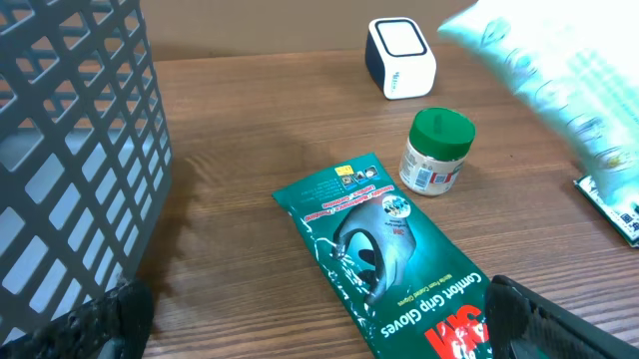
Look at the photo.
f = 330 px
**How far must the end effector travel sideways and vertically to aim directly at the grey basket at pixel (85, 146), in centimeters?**
left by 14.1; up by 0.6

**Please estimate how far the grey basket lies ahead of the gripper tips along its pointing axis. In centimeters, please.**
11.1

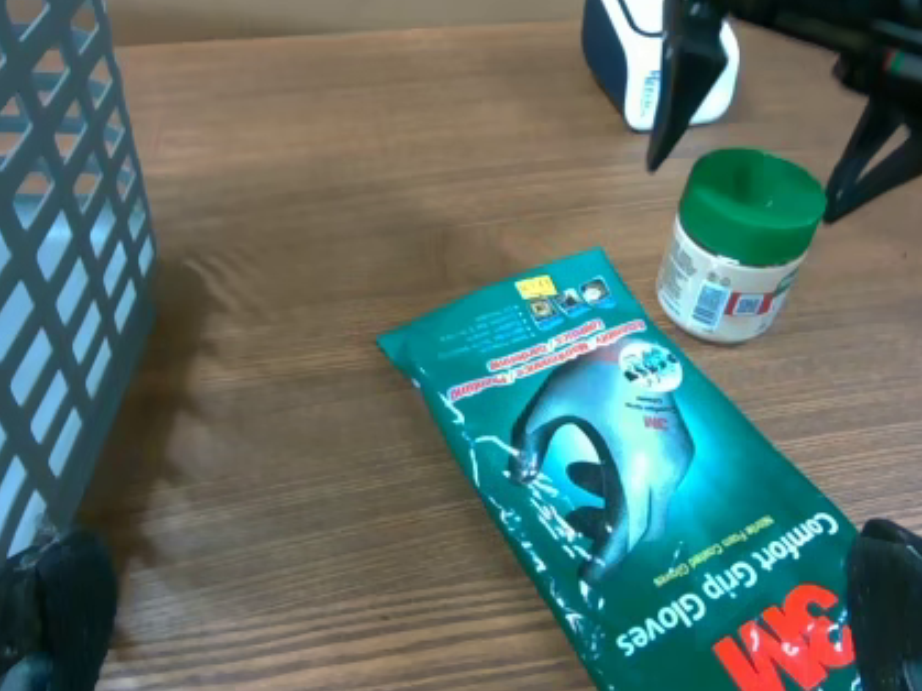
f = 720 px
**Please estimate how far the bottle lies ahead of the gripper tips along its pointing axis. In centimeters, please.**
26.1

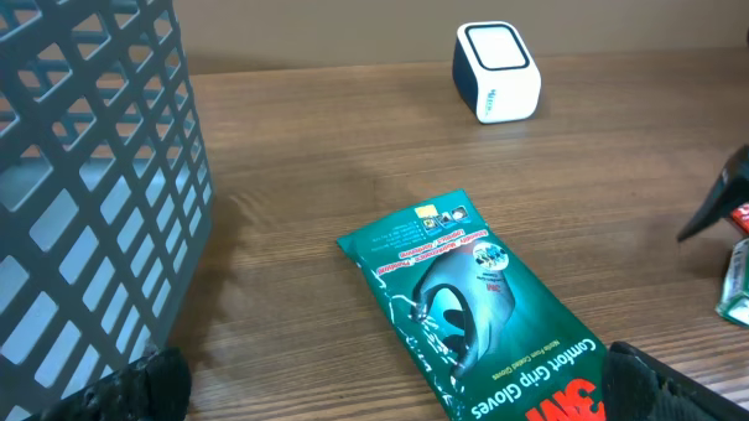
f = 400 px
**Please estimate how far the grey basket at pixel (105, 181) lies ahead of the gripper tips along its pointing axis. In centimeters, please.**
11.2

